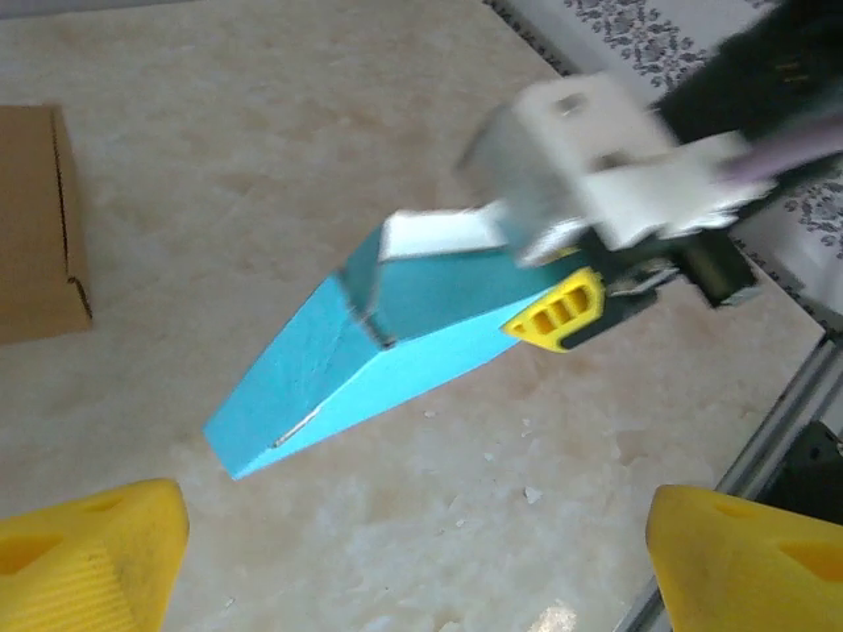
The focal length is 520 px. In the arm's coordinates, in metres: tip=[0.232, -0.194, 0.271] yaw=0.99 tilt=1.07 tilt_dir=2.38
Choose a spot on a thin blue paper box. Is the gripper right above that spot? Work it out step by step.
Thin blue paper box: at (393, 325)
Going straight down, the gripper lands at: (270, 613)
Offset right in the image ≈ 0.001 m
Offset up in the image ≈ 0.055 m
Image right, in the arm's axes = (cos(yaw), sin(yaw)) = (cos(0.99), sin(0.99)) = (0.549, 0.836)
Image up, in the arm's axes = (-sin(yaw), cos(yaw)) = (-0.836, 0.549)
Move = offset right * image right + offset up * image up = 0.001 * (0.549, 0.836) + 0.055 * (-0.836, 0.549) = (-0.045, 0.031) m
New position = tip + move = (0.232, -0.194) + (-0.045, 0.031) = (0.187, -0.163) m
Distance to move = sqrt((-0.045)^2 + 0.031^2) = 0.055 m
Lined up (within 0.02 m)? 0.055 >= 0.02, so no
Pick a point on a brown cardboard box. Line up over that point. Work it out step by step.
Brown cardboard box: at (42, 249)
Going straight down, the gripper lands at: (270, 613)
Offset right in the image ≈ -0.171 m
Offset up in the image ≈ 0.183 m
Image right, in the arm's axes = (cos(yaw), sin(yaw)) = (cos(0.99), sin(0.99)) = (0.549, 0.836)
Image up, in the arm's axes = (-sin(yaw), cos(yaw)) = (-0.836, 0.549)
Move = offset right * image right + offset up * image up = -0.171 * (0.549, 0.836) + 0.183 * (-0.836, 0.549) = (-0.247, -0.042) m
New position = tip + move = (0.232, -0.194) + (-0.247, -0.042) = (-0.015, -0.236) m
Distance to move = sqrt((-0.247)^2 + (-0.042)^2) = 0.251 m
Lined up before moving (within 0.02 m)? 0.251 >= 0.02, so no
